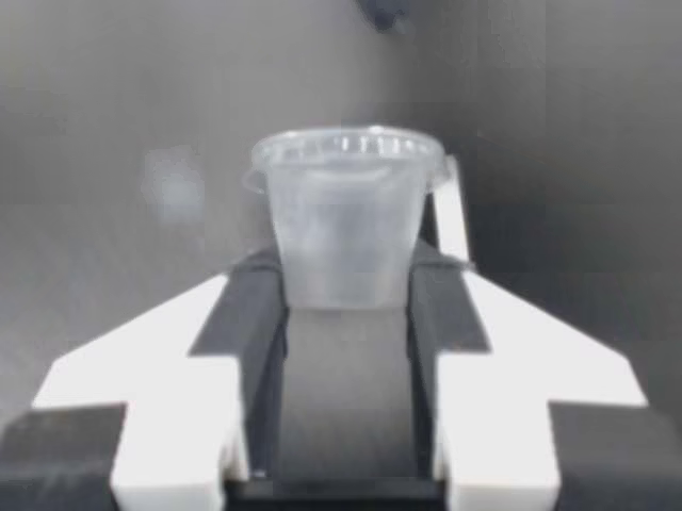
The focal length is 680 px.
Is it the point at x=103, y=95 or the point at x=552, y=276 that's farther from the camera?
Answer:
The point at x=103, y=95
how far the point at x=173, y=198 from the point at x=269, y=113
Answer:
About 0.056 m
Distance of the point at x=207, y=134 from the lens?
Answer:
About 0.293 m
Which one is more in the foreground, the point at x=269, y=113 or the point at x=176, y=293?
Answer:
The point at x=176, y=293
